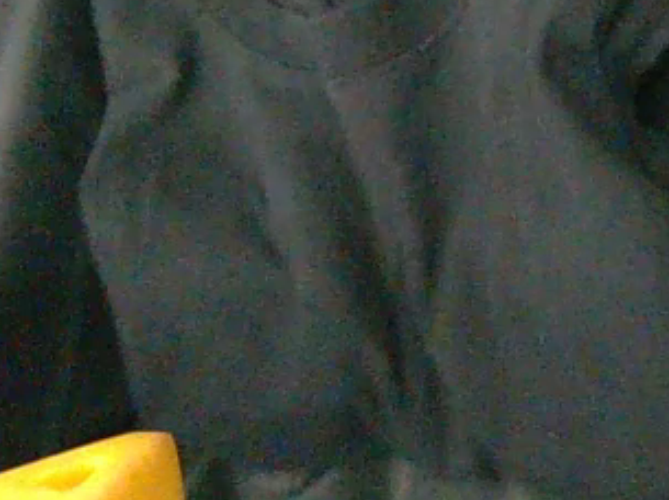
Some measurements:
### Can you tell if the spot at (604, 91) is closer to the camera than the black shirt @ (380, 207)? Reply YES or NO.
YES

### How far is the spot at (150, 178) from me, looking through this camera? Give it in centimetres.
Around 31.0 centimetres.

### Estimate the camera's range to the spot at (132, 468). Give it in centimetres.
That's 8.6 centimetres.

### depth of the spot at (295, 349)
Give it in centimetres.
Approximately 29.7 centimetres.

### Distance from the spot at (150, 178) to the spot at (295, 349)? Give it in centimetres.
Straight line: 7.9 centimetres.

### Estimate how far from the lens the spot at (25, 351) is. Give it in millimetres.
338 millimetres from the camera.

